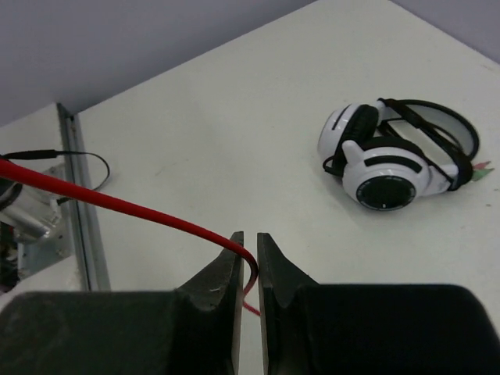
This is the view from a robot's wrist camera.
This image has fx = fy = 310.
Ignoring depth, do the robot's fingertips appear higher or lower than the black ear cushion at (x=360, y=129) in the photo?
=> lower
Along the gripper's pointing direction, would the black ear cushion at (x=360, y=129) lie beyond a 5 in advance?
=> yes
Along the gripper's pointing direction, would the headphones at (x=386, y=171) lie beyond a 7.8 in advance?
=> no
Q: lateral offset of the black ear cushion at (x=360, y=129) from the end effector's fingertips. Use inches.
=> 5.2 in right
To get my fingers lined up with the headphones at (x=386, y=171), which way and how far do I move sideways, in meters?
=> 0.149 m right
